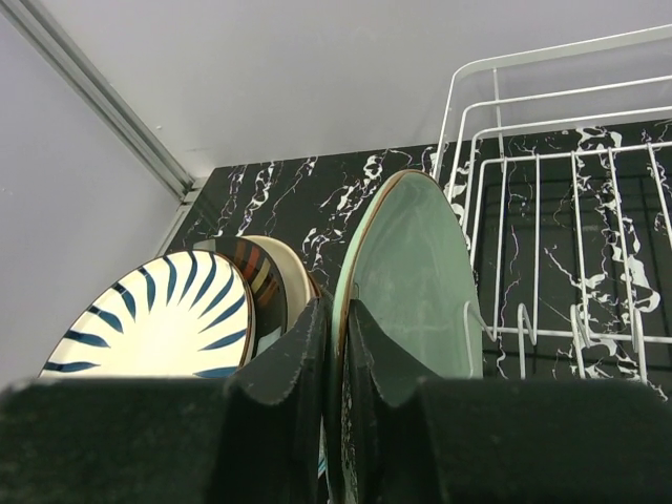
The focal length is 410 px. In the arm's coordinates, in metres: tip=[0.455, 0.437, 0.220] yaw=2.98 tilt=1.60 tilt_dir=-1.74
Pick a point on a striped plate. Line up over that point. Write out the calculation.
Striped plate: pixel (179, 317)
Spot straight below the gripper: (445, 460)
Error right in the picture ~ -0.173 m
Error up in the picture ~ 0.095 m
Picture right, in the arm's axes = (cos(yaw), sin(yaw)) = (cos(2.98), sin(2.98)) = (-0.987, 0.161)
Picture up, in the arm's axes = (-sin(yaw), cos(yaw)) = (-0.161, -0.987)
Move = error right * picture right + error up * picture up = -0.173 * (-0.987, 0.161) + 0.095 * (-0.161, -0.987) = (0.155, -0.122) m
New position = tip + move = (0.455, 0.437) + (0.155, -0.122) = (0.610, 0.315) m
Distance to move = sqrt(0.155**2 + (-0.122)**2) = 0.197 m
Lined up before the move (within 0.02 m)? 0.197 >= 0.02, so no
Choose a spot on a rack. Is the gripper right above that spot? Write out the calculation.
Rack: pixel (557, 109)
Spot straight below the gripper: (445, 460)
Error right in the picture ~ 0.173 m
Error up in the picture ~ 0.300 m
Picture right, in the arm's axes = (cos(yaw), sin(yaw)) = (cos(2.98), sin(2.98)) = (-0.987, 0.161)
Picture up, in the arm's axes = (-sin(yaw), cos(yaw)) = (-0.161, -0.987)
Move = error right * picture right + error up * picture up = 0.173 * (-0.987, 0.161) + 0.300 * (-0.161, -0.987) = (-0.219, -0.268) m
New position = tip + move = (0.455, 0.437) + (-0.219, -0.268) = (0.236, 0.169) m
Distance to move = sqrt((-0.219)**2 + (-0.268)**2) = 0.346 m
Lined up (within 0.02 m)? 0.346 >= 0.02, so no
